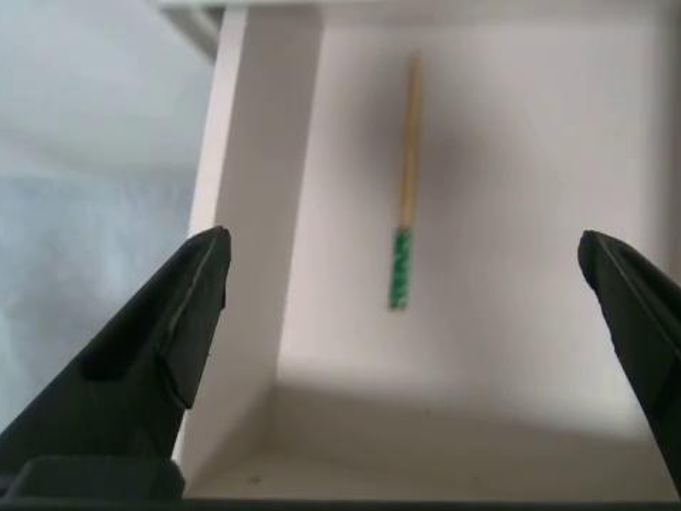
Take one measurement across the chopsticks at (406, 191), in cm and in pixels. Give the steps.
True size ≈ 22.1 cm
Endpoints: (396, 310), (418, 60)
Size in the image = sqrt((418 - 396)^2 + (310 - 60)^2) = 251 px
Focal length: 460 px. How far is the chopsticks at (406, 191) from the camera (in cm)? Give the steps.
Distance = focal length * true size / size in the image = 460 * 22.1 / 251 = 40.5 cm
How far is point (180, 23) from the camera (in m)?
0.287
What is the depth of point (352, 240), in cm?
42.7
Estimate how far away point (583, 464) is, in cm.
36.4
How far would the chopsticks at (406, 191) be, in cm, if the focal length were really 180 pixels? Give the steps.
Distance = focal length * true size / size in the image = 180 * 22.1 / 251 = 15.8 cm
